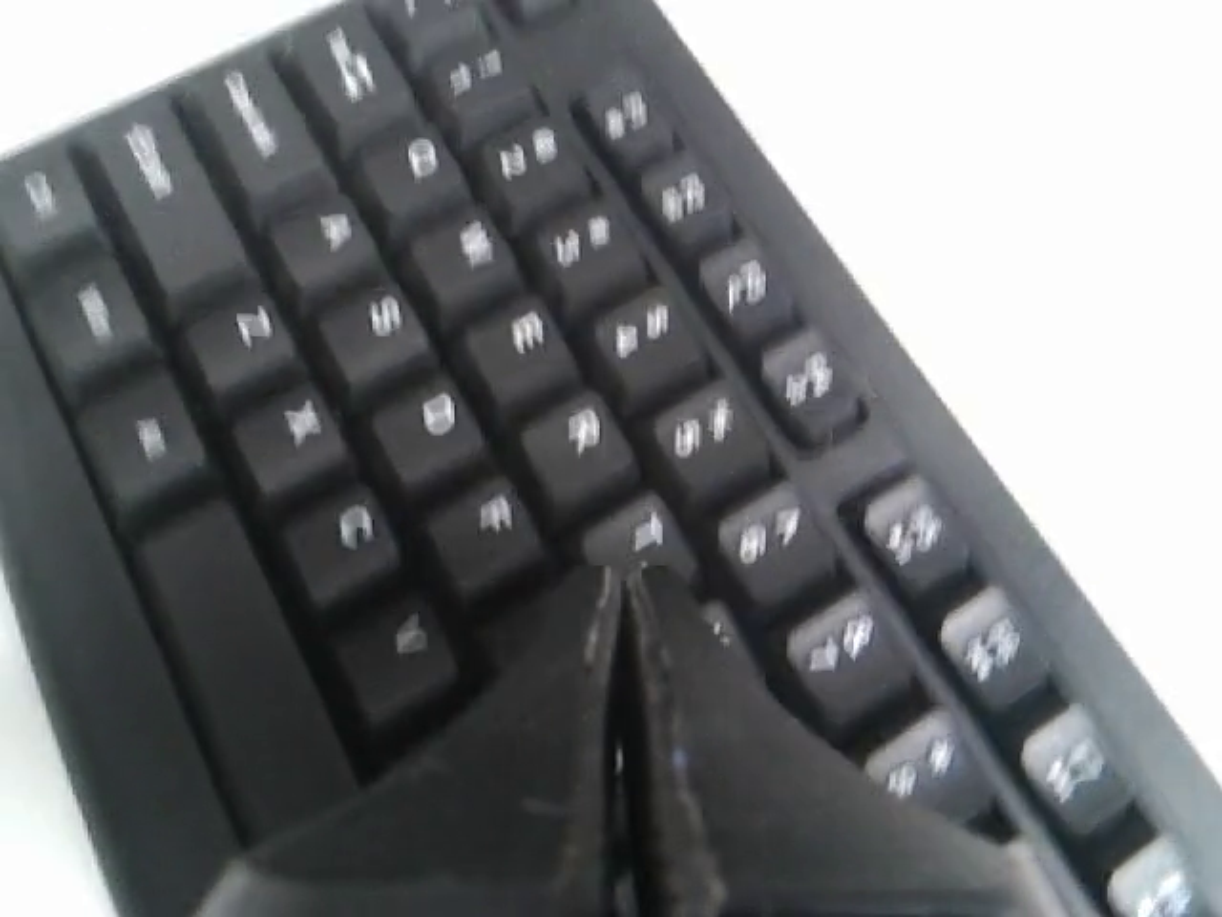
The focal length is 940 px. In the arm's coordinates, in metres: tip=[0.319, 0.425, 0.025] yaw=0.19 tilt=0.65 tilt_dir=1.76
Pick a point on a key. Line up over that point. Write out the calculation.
Key: pixel (277, 755)
Where the gripper would land: (617, 686)
Gap right in the image ~ -0.048 m
Gap up in the image ~ -0.009 m
Image right, in the arm's axes = (cos(yaw), sin(yaw)) = (cos(0.19), sin(0.19)) = (0.982, 0.189)
Image up, in the arm's axes = (-sin(yaw), cos(yaw)) = (-0.189, 0.982)
Move = gap right * image right + gap up * image up = -0.048 * (0.982, 0.189) + (-0.009) * (-0.189, 0.982) = (-0.045, -0.018) m
Goal = tip + move = (0.319, 0.425) + (-0.045, -0.018) = (0.274, 0.407) m
Length of the move = sqrt((-0.045)**2 + (-0.018)**2) = 0.048 m
Lined up before moving (within 0.02 m)? 0.048 >= 0.02, so no
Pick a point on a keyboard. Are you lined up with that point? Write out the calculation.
Keyboard: pixel (426, 310)
Where the gripper would land: (617, 686)
Gap right in the image ~ -0.032 m
Gap up in the image ~ 0.060 m
Image right, in the arm's axes = (cos(yaw), sin(yaw)) = (cos(0.19), sin(0.19)) = (0.982, 0.189)
Image up, in the arm's axes = (-sin(yaw), cos(yaw)) = (-0.189, 0.982)
Move = gap right * image right + gap up * image up = -0.032 * (0.982, 0.189) + 0.060 * (-0.189, 0.982) = (-0.043, 0.053) m
Goal = tip + move = (0.319, 0.425) + (-0.043, 0.053) = (0.276, 0.478) m
Length of the move = sqrt((-0.043)**2 + 0.053**2) = 0.068 m
Lined up (within 0.02 m)? 0.068 >= 0.02, so no
